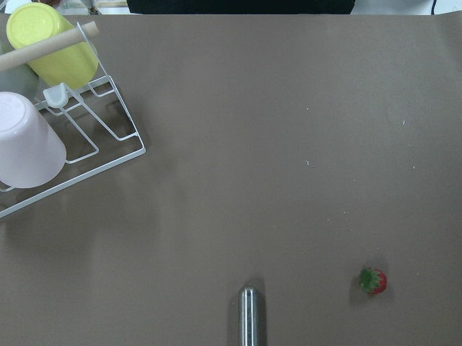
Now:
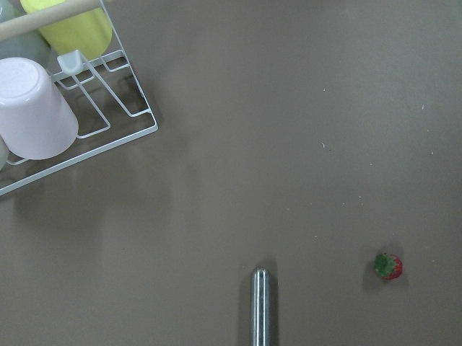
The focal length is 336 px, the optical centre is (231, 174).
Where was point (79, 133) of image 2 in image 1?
[68, 158]
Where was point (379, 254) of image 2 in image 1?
[364, 268]
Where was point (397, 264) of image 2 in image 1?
[381, 279]
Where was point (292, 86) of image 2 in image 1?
[276, 106]
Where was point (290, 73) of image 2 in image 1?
[274, 93]
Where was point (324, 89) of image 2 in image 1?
[307, 108]
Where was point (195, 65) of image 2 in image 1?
[182, 87]
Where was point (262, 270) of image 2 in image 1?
[249, 289]
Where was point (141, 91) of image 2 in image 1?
[129, 115]
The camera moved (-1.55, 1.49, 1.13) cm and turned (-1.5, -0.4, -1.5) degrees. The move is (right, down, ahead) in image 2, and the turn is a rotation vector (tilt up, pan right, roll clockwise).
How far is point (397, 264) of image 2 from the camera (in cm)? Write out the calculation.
Match in image 1: (381, 279)
Lens distortion: small
With the camera's turn undone = (381, 279) rotated by (1.5, 0.4, 1.5) degrees = (380, 274)
Shift in x = 380 − 397 = -17 px
Pixels from centre = 380 − 231 = 149 px
Depth = (focal length × move right − pixels from centre × move ahead) ÷ shift = (336 × (-1.55) − 149 × 1.13) ÷ (-17) = (-520.8 − 168.37) ÷ (-17) = -689.17 ÷ (-17) = 40.5 cm
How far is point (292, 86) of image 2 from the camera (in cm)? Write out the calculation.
Match in image 1: (276, 106)
Lens distortion: small
With the camera's turn undone = (276, 106) rotated by (1.5, 0.4, 1.5) degrees = (281, 98)
Shift in y = 98 − 86 = 12 px
Pixels from centre = 98 − 174 = -76 px
Depth = (focal length × move down − pixels from centre × move ahead) ÷ shift = (336 × 1.49 − (-76) × 1.13) ÷ 12 = (500.64 − (-85.88)) ÷ 12 = 586.52 ÷ 12 = 48.9 cm
